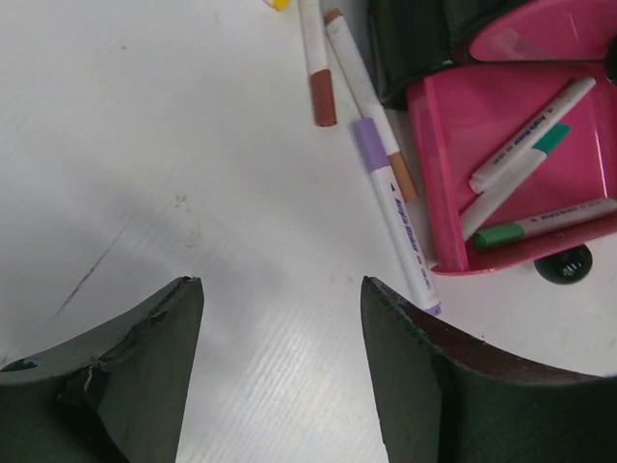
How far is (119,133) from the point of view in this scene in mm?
208

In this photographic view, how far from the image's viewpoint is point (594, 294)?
0.308 meters

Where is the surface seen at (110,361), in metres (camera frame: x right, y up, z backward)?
(-0.036, -0.023, -0.073)

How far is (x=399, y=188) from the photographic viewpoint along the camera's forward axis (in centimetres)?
25.0

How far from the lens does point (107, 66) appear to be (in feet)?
0.687

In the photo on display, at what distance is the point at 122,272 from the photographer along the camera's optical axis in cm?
20.2

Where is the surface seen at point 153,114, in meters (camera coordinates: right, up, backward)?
(-0.081, 0.061, -0.215)

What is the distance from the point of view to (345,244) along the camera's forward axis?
0.244 m

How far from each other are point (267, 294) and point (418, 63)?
142mm

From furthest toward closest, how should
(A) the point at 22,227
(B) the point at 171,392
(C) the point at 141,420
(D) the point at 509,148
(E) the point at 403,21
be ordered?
(D) the point at 509,148, (E) the point at 403,21, (A) the point at 22,227, (B) the point at 171,392, (C) the point at 141,420

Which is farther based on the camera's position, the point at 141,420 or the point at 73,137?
the point at 73,137

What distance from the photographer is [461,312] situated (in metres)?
0.267

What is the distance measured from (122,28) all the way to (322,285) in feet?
0.572

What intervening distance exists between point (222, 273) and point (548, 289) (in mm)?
223

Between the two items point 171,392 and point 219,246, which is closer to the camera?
point 171,392

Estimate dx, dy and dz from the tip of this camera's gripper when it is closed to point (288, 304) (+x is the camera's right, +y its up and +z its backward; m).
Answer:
(-0.001, -0.020, -0.080)

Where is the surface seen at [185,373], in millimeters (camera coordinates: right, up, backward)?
(-37, -42, -122)

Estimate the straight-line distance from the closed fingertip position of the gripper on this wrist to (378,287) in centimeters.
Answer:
3.7

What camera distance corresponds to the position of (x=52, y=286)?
0.625 feet

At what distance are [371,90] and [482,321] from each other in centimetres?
16.0

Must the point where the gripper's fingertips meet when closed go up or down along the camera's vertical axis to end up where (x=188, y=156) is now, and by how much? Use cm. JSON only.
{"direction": "up", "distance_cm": 5.9}

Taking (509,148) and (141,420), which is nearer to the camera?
(141,420)

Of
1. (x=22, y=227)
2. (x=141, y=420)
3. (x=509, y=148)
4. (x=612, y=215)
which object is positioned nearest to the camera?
(x=141, y=420)

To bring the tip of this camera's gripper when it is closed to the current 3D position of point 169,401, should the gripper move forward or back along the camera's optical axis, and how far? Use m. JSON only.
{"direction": "back", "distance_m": 0.044}

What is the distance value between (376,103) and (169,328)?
0.627 ft

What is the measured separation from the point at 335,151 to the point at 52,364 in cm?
20.1

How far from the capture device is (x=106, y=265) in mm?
199
